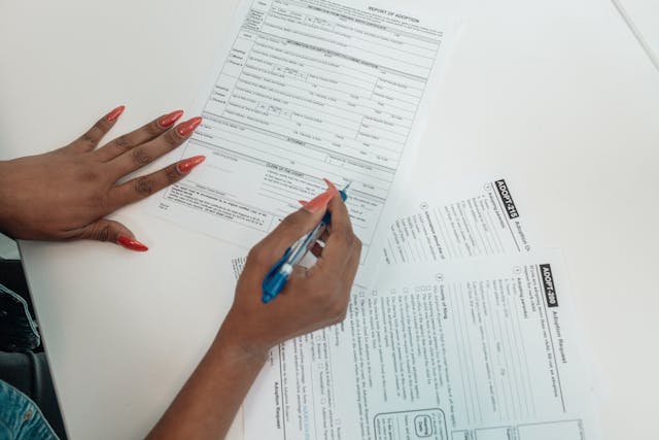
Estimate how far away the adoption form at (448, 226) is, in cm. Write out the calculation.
Edges: (382, 249), (527, 234)
True size ≈ 17.8 cm
Size in pixels = √((527 − 382)² + (249 − 234)²) = 146 px
Focal length ≈ 500 px
Depth = focal length × true size ÷ size in pixels = 500 × 17.8 ÷ 146 = 61.0 cm
